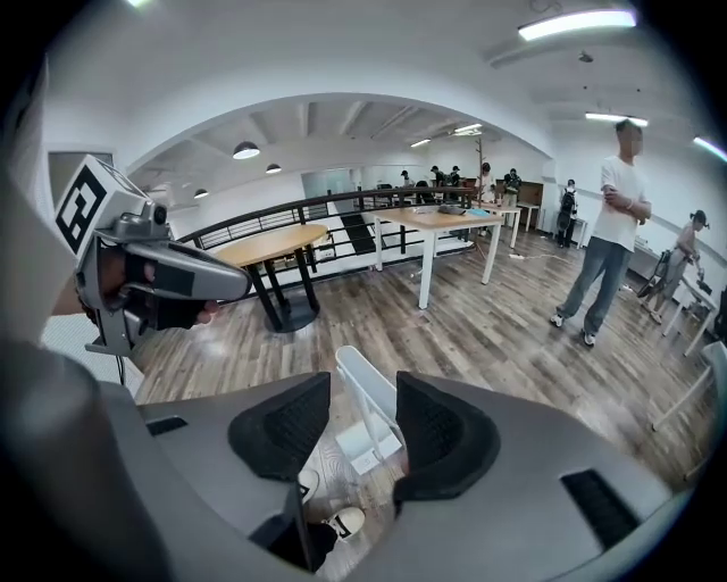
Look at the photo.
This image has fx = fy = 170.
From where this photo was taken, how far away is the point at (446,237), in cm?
282.9 cm

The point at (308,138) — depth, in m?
5.037 m

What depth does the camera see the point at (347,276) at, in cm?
216.7 cm

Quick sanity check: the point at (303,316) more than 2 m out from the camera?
no

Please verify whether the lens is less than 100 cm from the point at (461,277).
no

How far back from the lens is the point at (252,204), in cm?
569.4 cm

